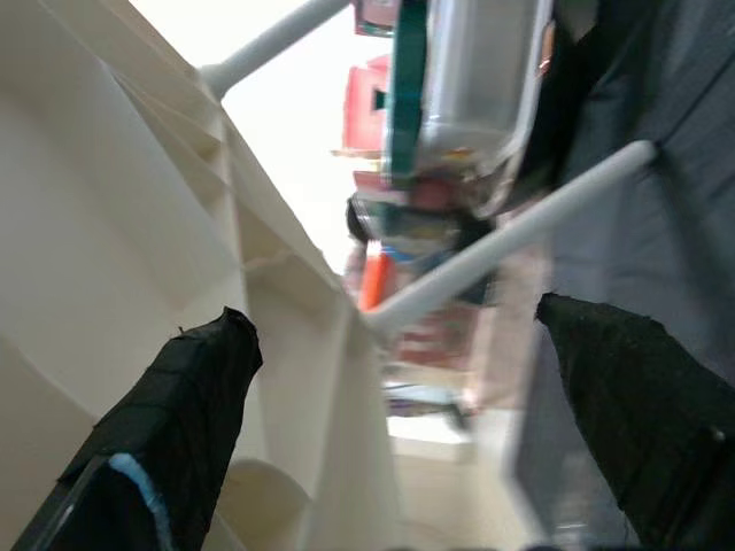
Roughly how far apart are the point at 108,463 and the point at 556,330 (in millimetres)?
84

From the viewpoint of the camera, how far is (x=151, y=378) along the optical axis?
0.07 meters

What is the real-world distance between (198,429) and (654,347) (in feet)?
0.23

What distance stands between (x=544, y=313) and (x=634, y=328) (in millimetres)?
30

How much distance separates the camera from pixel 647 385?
6.9 centimetres

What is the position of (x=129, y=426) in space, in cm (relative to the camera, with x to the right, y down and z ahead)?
(-3.2, 2.0, 6.1)

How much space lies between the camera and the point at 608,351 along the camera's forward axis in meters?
0.08

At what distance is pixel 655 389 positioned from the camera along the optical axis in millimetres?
67

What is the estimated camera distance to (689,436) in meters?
0.06

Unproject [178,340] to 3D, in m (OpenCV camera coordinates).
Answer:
(-0.034, 0.011, 0.081)

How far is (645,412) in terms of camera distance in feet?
0.23

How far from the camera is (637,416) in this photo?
71mm

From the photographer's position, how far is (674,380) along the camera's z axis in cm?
6.6

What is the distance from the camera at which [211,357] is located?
0.08 meters

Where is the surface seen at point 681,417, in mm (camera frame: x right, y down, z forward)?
(41, 19, 62)

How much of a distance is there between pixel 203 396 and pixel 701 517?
2.87 inches
